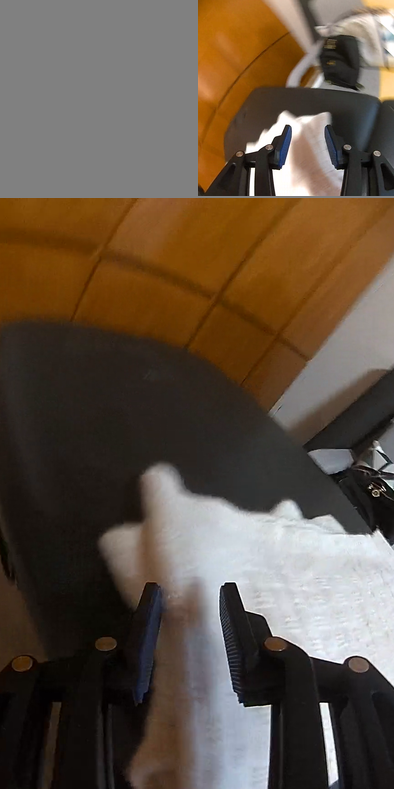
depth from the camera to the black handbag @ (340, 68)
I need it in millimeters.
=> roughly 467 mm
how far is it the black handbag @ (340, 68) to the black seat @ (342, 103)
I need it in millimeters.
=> roughly 317 mm
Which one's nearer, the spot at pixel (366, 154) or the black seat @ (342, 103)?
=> the spot at pixel (366, 154)
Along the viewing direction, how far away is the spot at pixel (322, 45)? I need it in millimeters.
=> roughly 561 mm
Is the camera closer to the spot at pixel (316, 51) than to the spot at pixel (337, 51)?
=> no
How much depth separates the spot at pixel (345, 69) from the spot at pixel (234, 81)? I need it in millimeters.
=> roughly 332 mm
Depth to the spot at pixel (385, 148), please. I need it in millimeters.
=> roughly 105 mm
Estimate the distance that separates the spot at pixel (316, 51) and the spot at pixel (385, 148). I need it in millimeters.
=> roughly 635 mm
